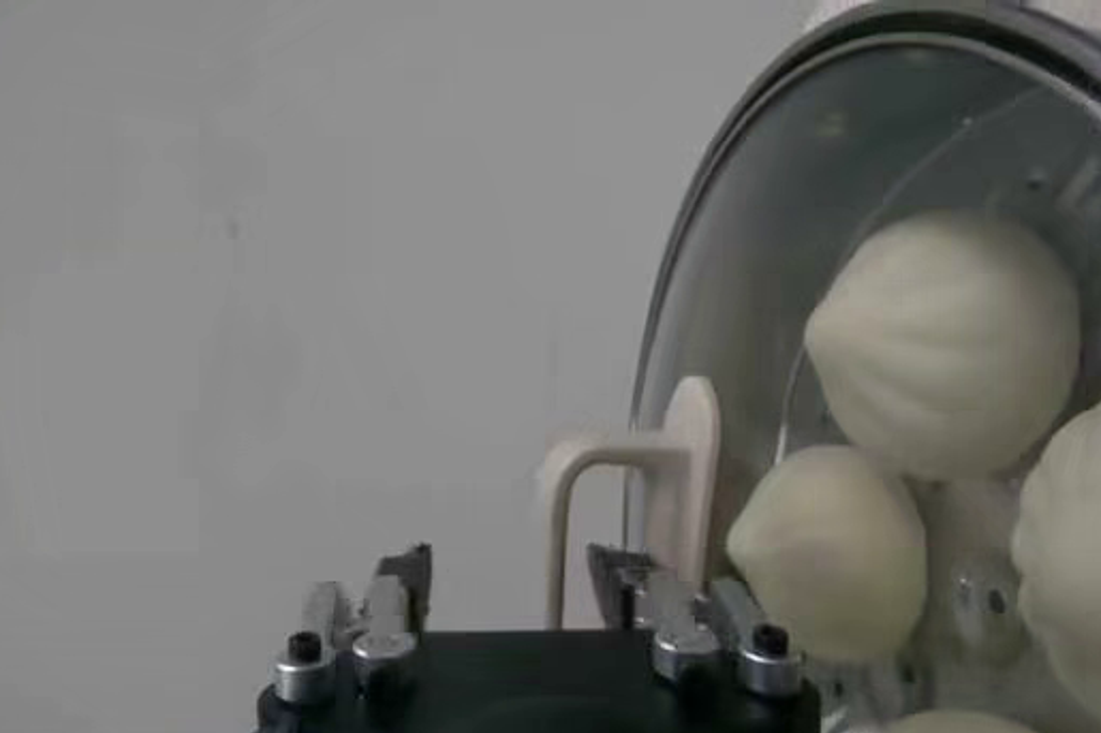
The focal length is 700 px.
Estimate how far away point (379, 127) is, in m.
0.472
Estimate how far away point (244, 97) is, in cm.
46.7
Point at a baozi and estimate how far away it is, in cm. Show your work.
Position in the image: (946, 321)
Edges: (874, 454), (1025, 228)
Apparent size = √((1025 − 874)² + (454 − 228)²) = 272 px
Physical size ≈ 7.0 cm
Distance from the camera = focal length × physical size ÷ apparent size = 700 × 7.0 ÷ 272 = 18.0 cm
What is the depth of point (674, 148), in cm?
46.8
